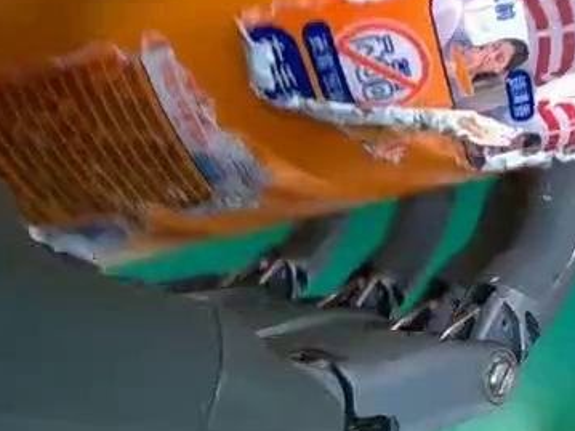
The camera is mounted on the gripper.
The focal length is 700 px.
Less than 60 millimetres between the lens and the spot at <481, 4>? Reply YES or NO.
NO

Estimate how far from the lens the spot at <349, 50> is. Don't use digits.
one hundred three millimetres

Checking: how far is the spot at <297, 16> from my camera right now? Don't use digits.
one hundred four millimetres

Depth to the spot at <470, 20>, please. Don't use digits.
ninety-six millimetres

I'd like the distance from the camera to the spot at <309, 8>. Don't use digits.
one hundred two millimetres

